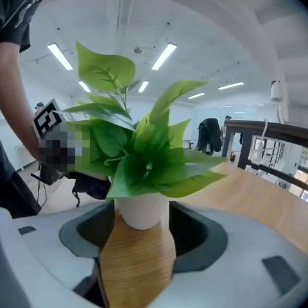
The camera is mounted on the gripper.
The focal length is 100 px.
**Question:** From this vantage point, how far off is point (x=153, y=68), in m? Answer in JSON.
**Answer:** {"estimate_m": 2.35}

**Question:** Say the depth of point (x=106, y=208). (in m) Answer in JSON.
**Answer:** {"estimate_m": 0.08}

**Question:** Please identify which of point (x=193, y=224) and point (x=219, y=130) is nearest the camera. Answer in JSON.
**Answer:** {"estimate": "point (x=193, y=224)"}

**Question:** Does point (x=215, y=137) fall at a range of less than 0.8 m from the camera? Answer in JSON.
**Answer:** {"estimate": false}

**Question:** When you look at this picture and think about how far things are from the camera, which would you say is nearer, point (x=109, y=215) or point (x=201, y=139)? Answer in JSON.
**Answer:** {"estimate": "point (x=109, y=215)"}

**Question:** What is the Euclidean distance between point (x=219, y=130) and point (x=153, y=68), in m? Answer in JSON.
**Answer:** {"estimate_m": 2.49}

**Question:** For the log: distance between point (x=193, y=224) and point (x=215, y=137), in m? Answer in JSON.
**Answer:** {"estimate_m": 2.17}

